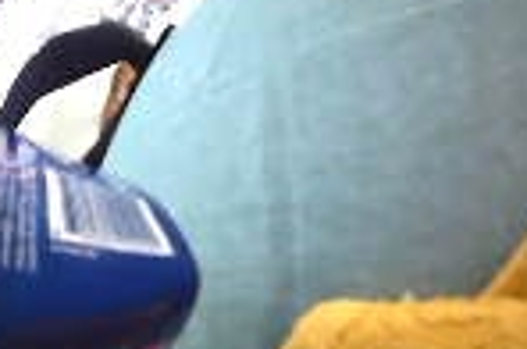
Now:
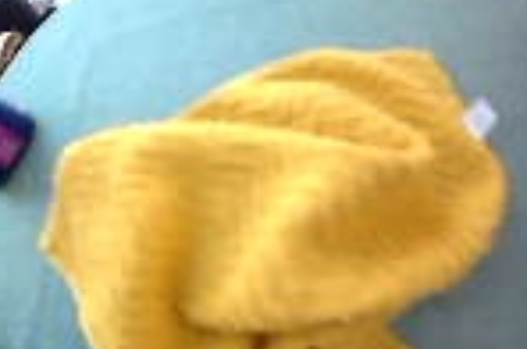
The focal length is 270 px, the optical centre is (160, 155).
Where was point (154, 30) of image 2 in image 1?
[384, 51]
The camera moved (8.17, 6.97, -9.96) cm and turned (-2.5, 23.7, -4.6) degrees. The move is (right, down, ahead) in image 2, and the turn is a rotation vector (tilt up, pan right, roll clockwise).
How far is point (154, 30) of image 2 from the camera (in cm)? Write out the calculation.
Same point in image 1: (384, 51)
Lens distortion: too large to triangulate
Estimated depth ~ 25.9 cm
